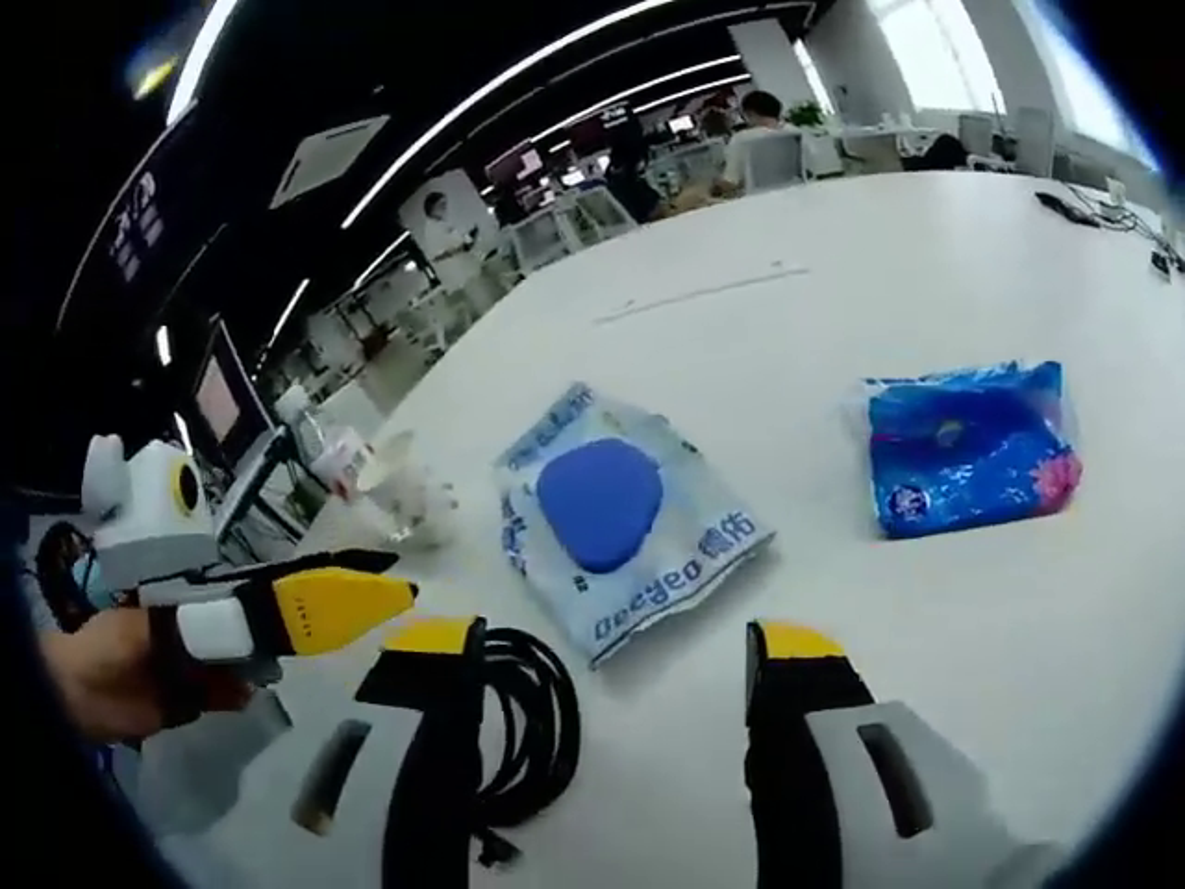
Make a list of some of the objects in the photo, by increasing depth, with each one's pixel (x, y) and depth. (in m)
1. black coiled cable: [537, 697], 0.160 m
2. white and blue package: [619, 525], 0.212 m
3. blue rounded triangular object: [602, 499], 0.232 m
4. white cup: [419, 506], 0.268 m
5. plastic bottle: [336, 456], 0.273 m
6. office chair: [773, 160], 1.398 m
7. office chair: [598, 202], 1.993 m
8. office chair: [700, 163], 2.334 m
9. office chair: [537, 241], 2.643 m
10. office chair: [449, 315], 3.286 m

